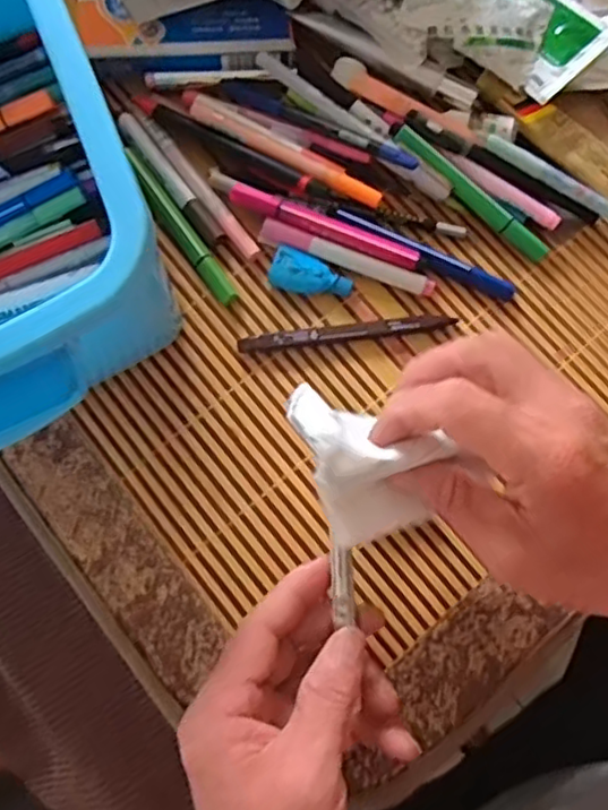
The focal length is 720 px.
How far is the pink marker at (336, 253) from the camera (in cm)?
45.0
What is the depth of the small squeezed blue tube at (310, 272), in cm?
44.8
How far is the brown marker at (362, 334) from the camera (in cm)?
44.0
